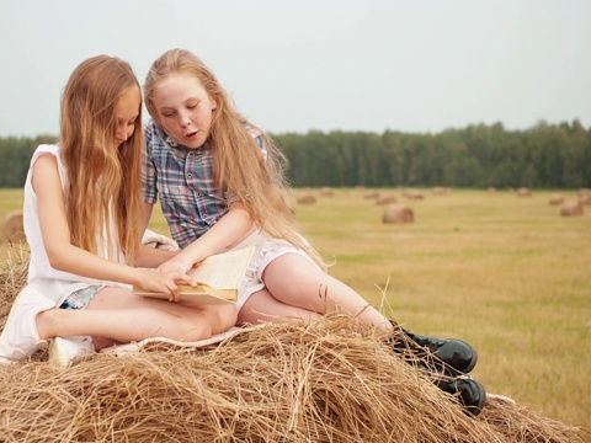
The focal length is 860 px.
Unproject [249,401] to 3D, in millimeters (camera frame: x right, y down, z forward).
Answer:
(-146, 571, 2731)

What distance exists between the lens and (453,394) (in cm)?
324

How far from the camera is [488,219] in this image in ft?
76.4

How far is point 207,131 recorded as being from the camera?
3.68m

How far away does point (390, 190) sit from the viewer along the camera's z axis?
158 ft

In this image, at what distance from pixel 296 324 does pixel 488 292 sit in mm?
7755

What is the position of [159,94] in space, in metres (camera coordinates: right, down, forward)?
(-0.57, -0.53, 3.60)

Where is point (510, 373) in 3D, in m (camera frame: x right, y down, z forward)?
(1.59, 1.13, 6.46)

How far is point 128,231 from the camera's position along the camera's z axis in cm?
365

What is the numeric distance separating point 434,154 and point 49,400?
5213 centimetres

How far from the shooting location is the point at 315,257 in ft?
12.4

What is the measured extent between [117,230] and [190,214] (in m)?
0.36

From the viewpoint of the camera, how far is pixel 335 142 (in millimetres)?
52771

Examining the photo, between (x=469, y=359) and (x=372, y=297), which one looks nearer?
(x=469, y=359)

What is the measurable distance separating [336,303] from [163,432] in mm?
979

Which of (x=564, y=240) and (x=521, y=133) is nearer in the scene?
(x=564, y=240)

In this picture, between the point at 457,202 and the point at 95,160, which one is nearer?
the point at 95,160

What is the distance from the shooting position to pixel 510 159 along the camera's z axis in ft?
154

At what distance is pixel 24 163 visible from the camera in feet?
91.8

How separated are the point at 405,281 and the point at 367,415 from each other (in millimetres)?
8526

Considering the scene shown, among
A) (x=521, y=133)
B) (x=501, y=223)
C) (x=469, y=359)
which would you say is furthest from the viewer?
(x=521, y=133)

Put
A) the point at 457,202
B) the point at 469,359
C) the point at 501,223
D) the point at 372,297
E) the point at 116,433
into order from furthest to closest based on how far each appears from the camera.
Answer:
the point at 457,202 → the point at 501,223 → the point at 372,297 → the point at 469,359 → the point at 116,433

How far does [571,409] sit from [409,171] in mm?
48763
